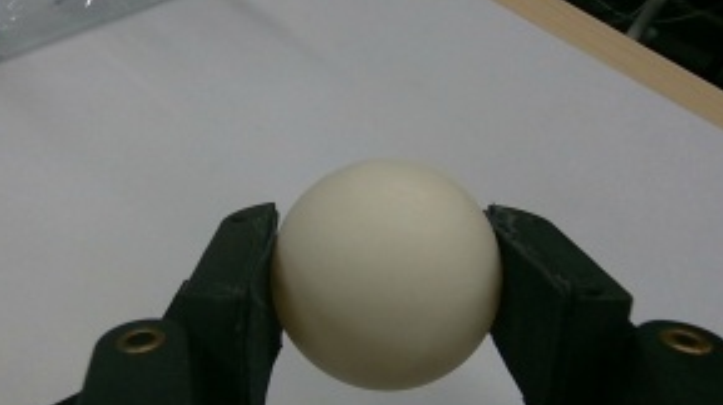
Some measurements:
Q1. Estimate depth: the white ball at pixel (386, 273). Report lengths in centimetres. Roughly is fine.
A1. 8

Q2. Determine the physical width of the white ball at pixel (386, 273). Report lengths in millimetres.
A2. 35

